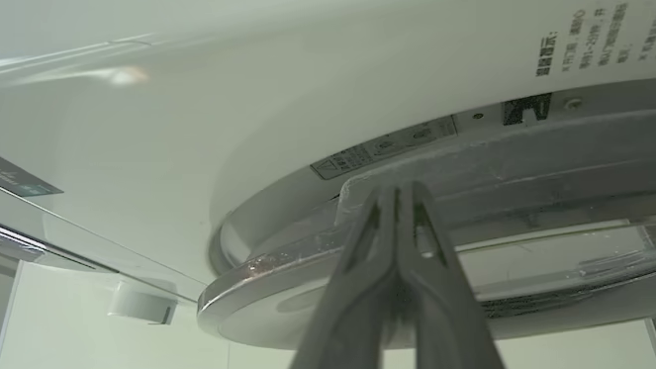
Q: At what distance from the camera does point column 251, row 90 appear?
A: 16 cm
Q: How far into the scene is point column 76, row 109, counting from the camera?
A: 17 cm
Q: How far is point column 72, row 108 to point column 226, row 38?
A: 6 cm
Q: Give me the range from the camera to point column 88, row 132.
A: 18 cm
